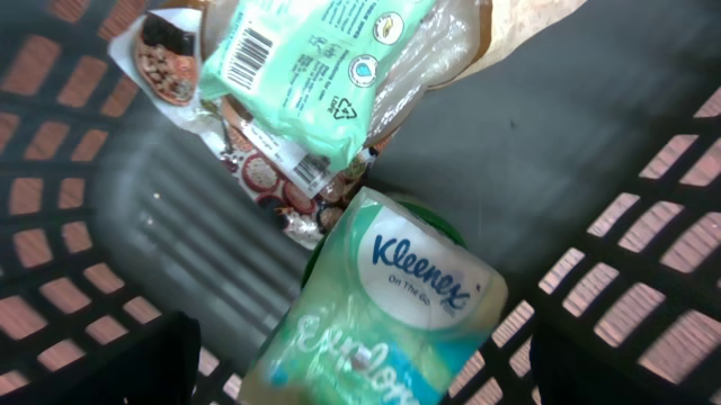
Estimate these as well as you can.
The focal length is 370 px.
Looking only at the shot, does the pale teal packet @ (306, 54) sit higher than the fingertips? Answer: yes
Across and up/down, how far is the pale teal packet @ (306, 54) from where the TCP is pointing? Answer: left by 0.9 inches, up by 2.4 inches
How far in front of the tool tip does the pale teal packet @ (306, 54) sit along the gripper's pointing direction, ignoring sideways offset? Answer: about 3.8 inches
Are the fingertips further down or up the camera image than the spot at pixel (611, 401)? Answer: up
